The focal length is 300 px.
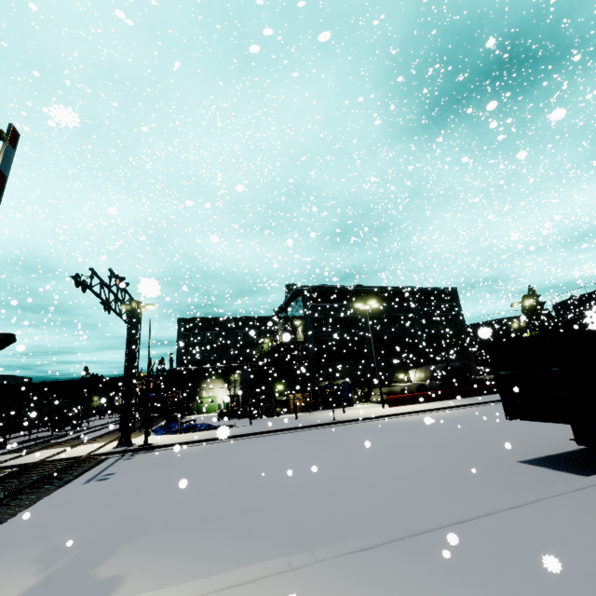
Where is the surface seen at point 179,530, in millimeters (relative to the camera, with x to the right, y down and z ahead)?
(-2610, 5108, 6551)

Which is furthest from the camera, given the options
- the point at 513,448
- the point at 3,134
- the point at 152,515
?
the point at 513,448

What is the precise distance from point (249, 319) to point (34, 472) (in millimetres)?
38204

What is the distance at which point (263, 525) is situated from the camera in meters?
6.39

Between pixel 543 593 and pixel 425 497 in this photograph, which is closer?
pixel 543 593

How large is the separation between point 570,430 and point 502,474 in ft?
24.5

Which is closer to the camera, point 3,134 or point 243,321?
point 3,134

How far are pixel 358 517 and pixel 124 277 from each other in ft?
44.7

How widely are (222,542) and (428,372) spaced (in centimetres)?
3363

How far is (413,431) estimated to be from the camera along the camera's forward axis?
15742mm

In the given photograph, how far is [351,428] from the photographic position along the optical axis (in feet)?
61.2

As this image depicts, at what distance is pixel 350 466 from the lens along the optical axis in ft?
33.9

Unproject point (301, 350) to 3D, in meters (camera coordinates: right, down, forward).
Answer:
(0.42, 6.82, 38.62)

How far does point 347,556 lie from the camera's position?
4.48m

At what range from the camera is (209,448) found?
16.4 metres

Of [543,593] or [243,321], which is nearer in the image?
[543,593]

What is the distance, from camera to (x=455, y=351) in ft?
138

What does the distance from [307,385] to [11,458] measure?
81.8 feet

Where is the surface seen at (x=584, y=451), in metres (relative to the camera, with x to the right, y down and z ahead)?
(9.20, 4.92, 9.57)

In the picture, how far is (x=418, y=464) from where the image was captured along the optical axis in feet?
32.2

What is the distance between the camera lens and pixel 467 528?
4.97 m

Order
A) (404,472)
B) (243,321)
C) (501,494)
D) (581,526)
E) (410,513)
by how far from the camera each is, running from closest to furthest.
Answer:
(581,526) < (410,513) < (501,494) < (404,472) < (243,321)

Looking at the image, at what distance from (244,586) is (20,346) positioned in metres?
6.24
